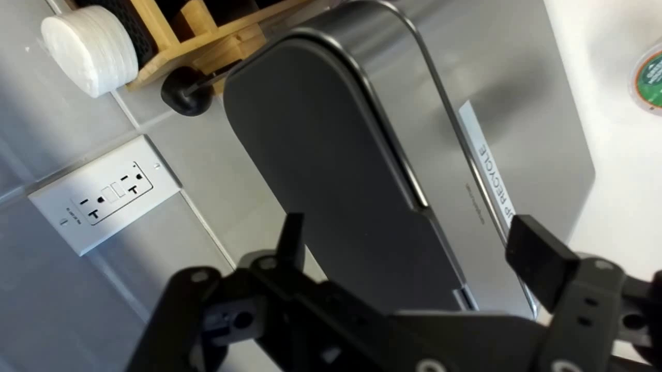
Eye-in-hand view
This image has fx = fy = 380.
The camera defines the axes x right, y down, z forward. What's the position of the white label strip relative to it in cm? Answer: (8.3, -1.6, 21.1)
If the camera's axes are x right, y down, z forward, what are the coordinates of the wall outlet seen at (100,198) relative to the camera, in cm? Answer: (-22.4, 1.0, 36.5)
